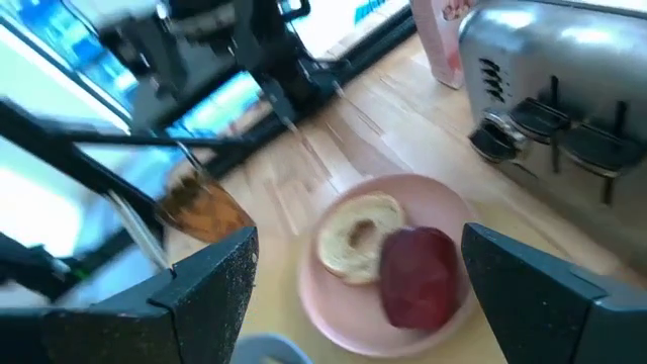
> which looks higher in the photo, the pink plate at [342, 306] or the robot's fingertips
The robot's fingertips.
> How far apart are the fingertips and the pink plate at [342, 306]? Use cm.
25.4 centimeters.
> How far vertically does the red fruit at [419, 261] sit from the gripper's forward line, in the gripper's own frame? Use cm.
9.4 centimeters down.
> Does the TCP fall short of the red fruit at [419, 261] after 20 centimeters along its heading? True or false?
False.
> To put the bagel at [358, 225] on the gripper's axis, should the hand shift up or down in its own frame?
Down.
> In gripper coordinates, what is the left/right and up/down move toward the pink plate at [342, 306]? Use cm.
0.2 centimeters to the right / 18.3 centimeters down.
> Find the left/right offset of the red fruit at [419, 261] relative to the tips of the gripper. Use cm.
6.1 centimeters to the right.
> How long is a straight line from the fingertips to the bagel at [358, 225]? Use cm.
26.9 centimeters.
